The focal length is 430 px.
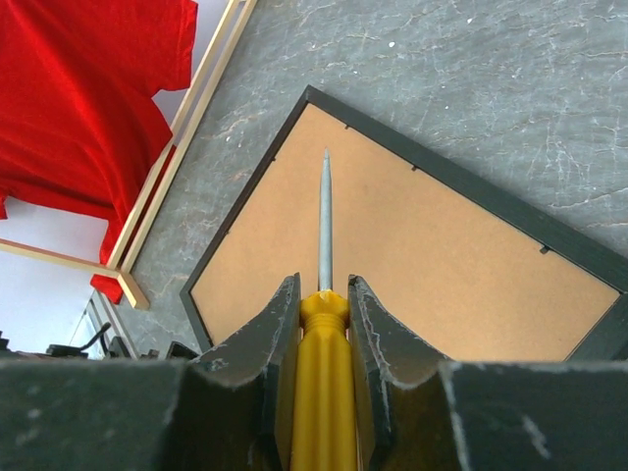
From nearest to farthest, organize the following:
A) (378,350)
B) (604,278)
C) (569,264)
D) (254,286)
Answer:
(378,350) → (604,278) → (569,264) → (254,286)

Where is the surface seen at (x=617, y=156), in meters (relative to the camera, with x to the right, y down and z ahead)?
(0.211, -0.055, 0.285)

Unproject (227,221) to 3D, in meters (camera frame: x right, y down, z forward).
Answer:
(-0.119, -0.020, 0.589)

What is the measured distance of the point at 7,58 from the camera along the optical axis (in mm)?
591

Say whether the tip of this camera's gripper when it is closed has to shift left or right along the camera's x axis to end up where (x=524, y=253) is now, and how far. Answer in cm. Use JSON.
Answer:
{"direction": "right", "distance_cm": 14.4}

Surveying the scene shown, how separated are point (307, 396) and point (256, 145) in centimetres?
57.3

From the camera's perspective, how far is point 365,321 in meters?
0.098

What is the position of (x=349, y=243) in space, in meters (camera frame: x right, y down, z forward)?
(0.035, 0.008, 0.413)

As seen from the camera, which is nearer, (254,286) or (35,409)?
(35,409)

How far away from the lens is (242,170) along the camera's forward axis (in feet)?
2.109

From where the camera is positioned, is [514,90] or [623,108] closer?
[623,108]

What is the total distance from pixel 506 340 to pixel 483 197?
0.363ft

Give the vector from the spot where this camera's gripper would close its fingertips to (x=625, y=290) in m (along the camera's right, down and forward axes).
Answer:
(0.179, 0.015, 0.091)

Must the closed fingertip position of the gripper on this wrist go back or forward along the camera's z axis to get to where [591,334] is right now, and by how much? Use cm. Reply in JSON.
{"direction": "forward", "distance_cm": 10.0}

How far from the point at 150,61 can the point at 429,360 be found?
0.689 meters

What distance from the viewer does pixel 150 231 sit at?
81.9 centimetres

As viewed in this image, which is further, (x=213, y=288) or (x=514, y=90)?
(x=213, y=288)

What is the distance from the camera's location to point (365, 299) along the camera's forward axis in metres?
0.115

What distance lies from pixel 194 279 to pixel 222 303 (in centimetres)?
9.1

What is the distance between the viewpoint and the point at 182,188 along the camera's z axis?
30.49 inches

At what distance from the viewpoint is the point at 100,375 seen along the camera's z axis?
0.034 metres

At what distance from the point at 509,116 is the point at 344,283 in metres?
0.207

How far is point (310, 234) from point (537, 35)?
0.918 feet

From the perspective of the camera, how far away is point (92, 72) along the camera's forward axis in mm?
622

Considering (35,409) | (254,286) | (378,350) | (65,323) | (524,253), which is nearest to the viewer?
(35,409)

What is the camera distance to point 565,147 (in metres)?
0.311

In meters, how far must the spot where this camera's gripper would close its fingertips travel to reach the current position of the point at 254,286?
0.364
